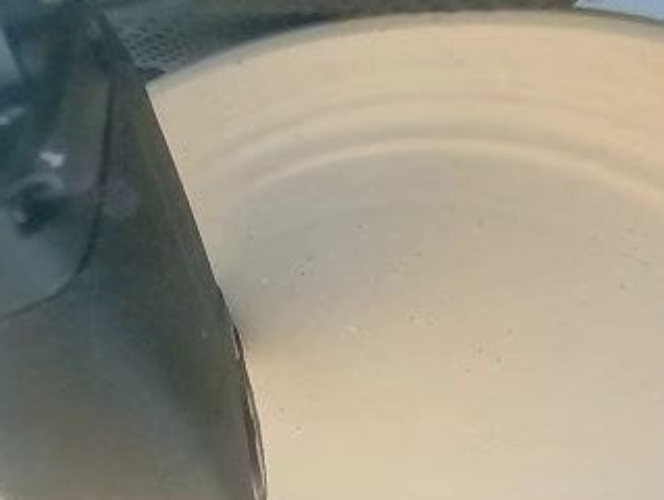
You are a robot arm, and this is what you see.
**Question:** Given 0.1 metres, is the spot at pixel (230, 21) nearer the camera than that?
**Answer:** Yes.

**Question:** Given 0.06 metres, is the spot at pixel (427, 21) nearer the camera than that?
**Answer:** No.

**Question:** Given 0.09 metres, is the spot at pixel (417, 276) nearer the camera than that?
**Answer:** No.

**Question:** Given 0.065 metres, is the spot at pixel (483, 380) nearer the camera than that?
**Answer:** No.

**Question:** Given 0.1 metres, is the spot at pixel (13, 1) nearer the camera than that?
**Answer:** Yes.

